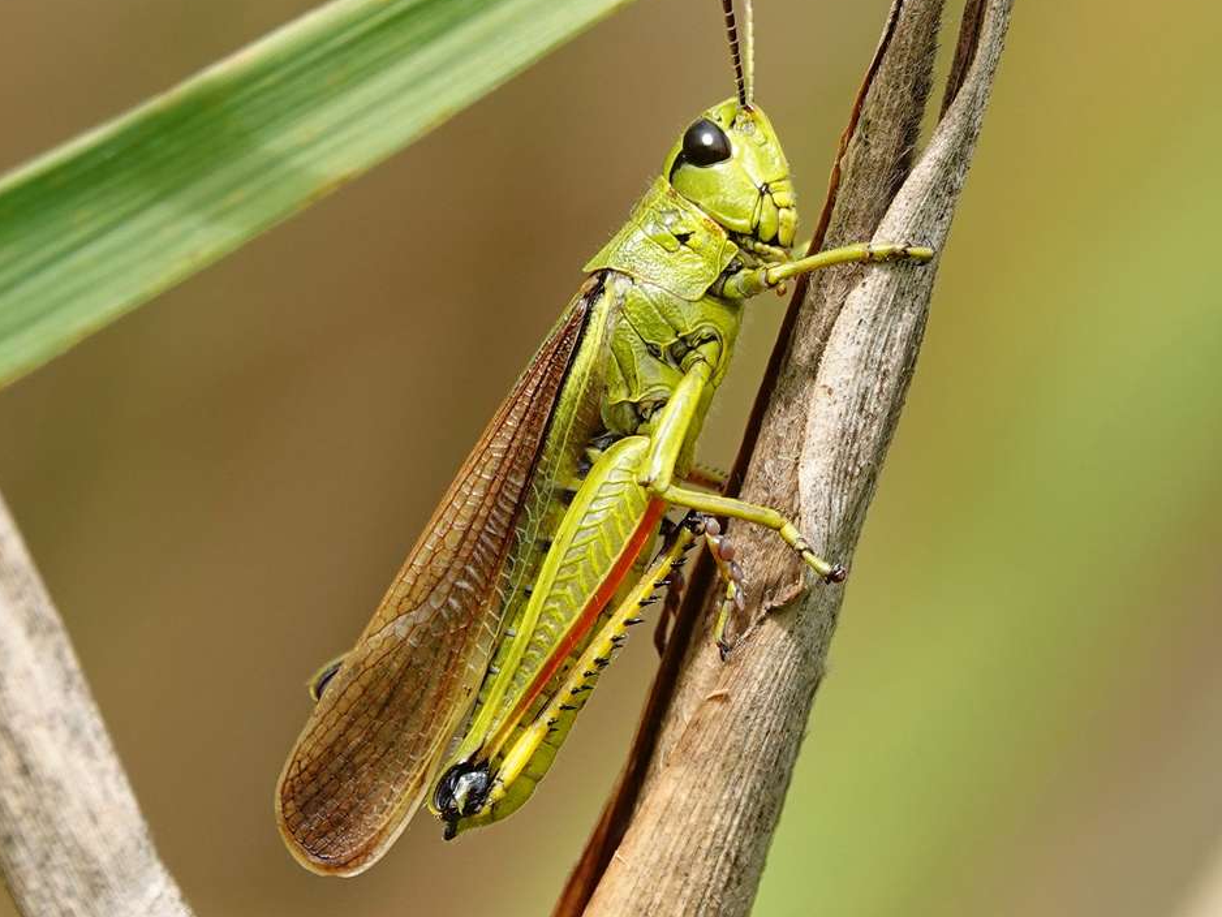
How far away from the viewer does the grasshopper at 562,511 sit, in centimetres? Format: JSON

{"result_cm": 6.0}

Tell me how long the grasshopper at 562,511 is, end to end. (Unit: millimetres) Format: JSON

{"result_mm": 30}

